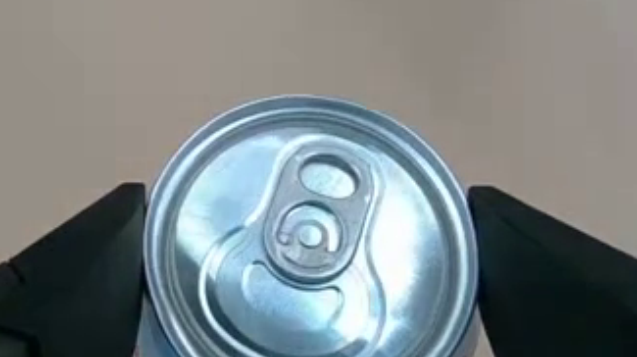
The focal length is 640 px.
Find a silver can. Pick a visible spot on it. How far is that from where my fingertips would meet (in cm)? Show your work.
Where the fingertips would meet: at (307, 213), depth ≈ 10.9 cm
Silver can: at (312, 326), depth ≈ 9.4 cm
Forward = object depth − fingertip depth = 9.4 − 10.9 = -1.5 cm
Right of the fingertips ≈ -0.1 cm
Down from the fingertips ≈ 1.4 cm
Total distance = √(forward² + right² + down²) = √((-1.5)² + (-0.1)² + 1.4²) = 2.1 cm
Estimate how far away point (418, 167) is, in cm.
10.6
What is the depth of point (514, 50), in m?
0.349
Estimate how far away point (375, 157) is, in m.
0.108
